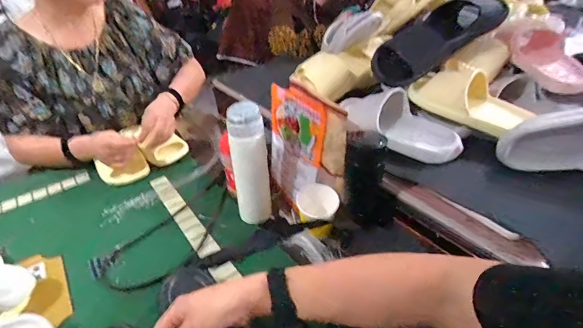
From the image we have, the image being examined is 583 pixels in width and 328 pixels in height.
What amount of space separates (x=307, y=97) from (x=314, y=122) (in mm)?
44

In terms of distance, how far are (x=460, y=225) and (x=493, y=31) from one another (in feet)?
1.723

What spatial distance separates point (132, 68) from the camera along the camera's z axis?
37.80 inches

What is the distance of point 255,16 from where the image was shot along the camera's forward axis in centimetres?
157.4

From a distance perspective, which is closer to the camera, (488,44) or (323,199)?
(323,199)

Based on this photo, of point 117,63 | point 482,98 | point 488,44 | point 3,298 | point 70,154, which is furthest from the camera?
point 117,63

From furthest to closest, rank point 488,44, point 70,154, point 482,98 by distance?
point 70,154, point 488,44, point 482,98

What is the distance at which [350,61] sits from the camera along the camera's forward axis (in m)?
0.894

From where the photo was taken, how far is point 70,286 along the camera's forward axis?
59.1 cm

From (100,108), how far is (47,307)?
1.808 feet

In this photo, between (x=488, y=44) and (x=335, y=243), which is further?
(x=488, y=44)

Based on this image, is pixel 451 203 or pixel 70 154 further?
pixel 70 154

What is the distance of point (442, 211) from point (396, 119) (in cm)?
22.5

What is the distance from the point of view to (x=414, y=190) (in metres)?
0.580

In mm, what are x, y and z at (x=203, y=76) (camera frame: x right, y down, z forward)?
(-268, -268, 1077)

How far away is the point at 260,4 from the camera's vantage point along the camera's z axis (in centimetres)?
150.0

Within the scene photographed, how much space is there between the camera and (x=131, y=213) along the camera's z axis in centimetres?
74.1

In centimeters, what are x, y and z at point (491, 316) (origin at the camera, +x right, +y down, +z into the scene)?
(20.3, 15.5, 35.9)

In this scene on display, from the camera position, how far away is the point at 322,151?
609 mm

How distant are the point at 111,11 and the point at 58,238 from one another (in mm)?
594

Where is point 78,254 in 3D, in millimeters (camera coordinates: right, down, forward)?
(-399, 170, 662)

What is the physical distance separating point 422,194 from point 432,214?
0.121 ft

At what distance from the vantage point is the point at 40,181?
34.96 inches
